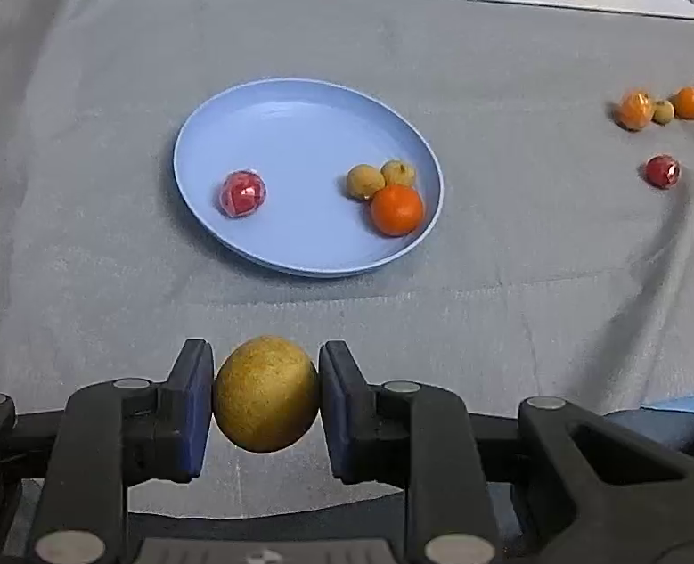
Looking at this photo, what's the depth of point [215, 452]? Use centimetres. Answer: Approx. 37.8 cm.
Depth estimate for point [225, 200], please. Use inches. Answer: Approx. 18.1 in.
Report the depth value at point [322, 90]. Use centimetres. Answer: Approx. 54.3 cm.
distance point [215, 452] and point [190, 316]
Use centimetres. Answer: Approx. 9.2 cm.
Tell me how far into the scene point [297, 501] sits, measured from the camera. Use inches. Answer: Approx. 14.6 in.
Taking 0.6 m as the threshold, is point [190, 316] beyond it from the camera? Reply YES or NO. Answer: NO.
